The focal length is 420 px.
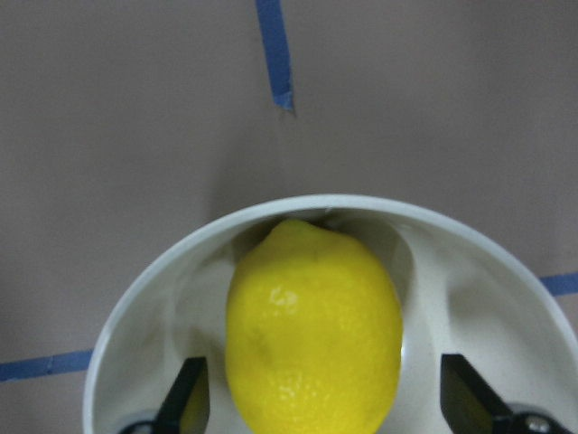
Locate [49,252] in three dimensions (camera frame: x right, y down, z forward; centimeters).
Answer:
(-11.2, 1.7, 19.5)

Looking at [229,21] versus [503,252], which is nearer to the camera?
[503,252]

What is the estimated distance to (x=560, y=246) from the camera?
181 millimetres

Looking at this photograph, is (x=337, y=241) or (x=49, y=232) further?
(x=49, y=232)

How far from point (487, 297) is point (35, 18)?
0.688 ft

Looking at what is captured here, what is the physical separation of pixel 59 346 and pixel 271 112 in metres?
0.152

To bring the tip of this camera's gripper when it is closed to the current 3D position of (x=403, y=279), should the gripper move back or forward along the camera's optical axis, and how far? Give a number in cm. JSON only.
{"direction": "forward", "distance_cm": 2.0}

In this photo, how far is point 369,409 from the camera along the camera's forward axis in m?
0.134

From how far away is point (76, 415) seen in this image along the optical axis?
211 millimetres

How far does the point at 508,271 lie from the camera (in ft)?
0.397

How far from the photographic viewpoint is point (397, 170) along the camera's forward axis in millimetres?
178

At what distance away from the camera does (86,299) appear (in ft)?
0.650

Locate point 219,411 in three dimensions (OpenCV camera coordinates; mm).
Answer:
(-33, 91, 196)

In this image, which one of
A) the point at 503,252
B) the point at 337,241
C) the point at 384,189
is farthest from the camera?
the point at 384,189

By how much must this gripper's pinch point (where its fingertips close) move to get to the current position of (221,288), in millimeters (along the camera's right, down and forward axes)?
(-40, -28, 14)

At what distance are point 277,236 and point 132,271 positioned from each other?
0.089 meters

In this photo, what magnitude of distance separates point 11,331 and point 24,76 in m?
0.121

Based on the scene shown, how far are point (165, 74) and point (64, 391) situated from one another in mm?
162

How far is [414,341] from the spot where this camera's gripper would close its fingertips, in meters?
0.055

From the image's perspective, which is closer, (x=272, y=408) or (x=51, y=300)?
(x=272, y=408)

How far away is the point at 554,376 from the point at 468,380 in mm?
27

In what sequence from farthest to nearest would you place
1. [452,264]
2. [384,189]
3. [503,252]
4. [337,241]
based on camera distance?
[384,189] → [452,264] → [337,241] → [503,252]

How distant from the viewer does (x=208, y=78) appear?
0.175m

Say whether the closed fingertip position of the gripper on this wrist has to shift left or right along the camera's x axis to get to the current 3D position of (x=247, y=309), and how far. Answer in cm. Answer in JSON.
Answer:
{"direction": "left", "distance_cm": 2.5}

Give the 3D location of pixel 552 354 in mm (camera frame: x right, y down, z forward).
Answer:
(78, 41, 124)

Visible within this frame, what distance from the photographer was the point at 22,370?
8.18 inches

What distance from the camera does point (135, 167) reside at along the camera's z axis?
184 mm
